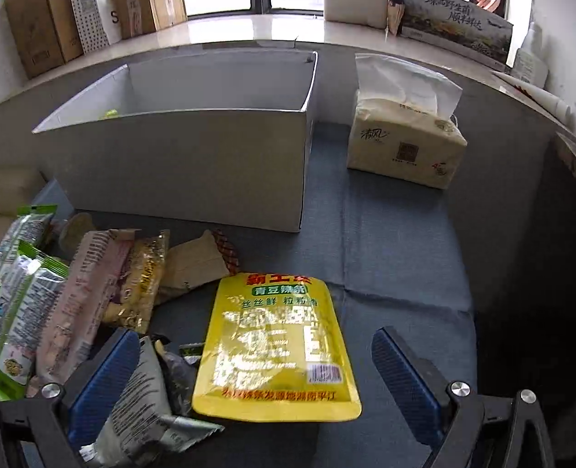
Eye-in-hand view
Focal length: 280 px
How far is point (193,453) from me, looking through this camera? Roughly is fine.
5 in
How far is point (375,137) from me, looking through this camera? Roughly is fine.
11 in
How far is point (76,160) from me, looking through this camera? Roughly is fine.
9 in
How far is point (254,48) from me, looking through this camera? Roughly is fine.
14 in
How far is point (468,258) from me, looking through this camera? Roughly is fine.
22 in
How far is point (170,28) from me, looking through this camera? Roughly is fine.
24 in
